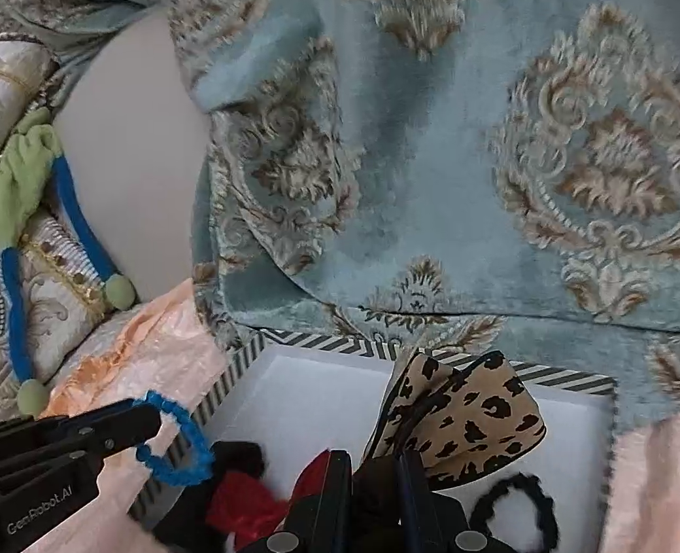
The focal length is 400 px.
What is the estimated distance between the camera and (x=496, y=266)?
1.076ft

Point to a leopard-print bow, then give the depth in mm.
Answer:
[465,413], 130 mm

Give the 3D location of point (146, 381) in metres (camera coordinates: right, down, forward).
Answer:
(-0.248, 0.121, 0.457)

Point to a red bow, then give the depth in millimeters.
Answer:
[243, 506], 248 millimeters

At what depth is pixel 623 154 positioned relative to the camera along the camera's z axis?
0.831 ft

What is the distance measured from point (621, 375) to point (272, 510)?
29.0 cm

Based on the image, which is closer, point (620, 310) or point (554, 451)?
point (554, 451)

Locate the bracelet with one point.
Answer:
(175,440)

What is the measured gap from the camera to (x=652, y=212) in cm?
24.8

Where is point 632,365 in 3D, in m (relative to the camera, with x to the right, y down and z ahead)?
(0.237, 0.060, 0.259)

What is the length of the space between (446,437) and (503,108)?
28.0 cm

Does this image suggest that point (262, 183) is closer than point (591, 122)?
No

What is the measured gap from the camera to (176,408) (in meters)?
0.202

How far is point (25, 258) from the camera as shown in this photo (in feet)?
2.124

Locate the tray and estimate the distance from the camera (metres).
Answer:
[316, 394], 0.355 metres

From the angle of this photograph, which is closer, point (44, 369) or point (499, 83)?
point (499, 83)

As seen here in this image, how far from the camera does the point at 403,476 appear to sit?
0.319 ft

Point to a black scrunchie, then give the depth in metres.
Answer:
[520, 512], 0.208 metres

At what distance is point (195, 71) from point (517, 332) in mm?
425

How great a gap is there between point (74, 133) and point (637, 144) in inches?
35.33

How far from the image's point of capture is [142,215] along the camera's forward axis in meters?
0.650

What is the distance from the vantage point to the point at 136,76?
0.530 meters
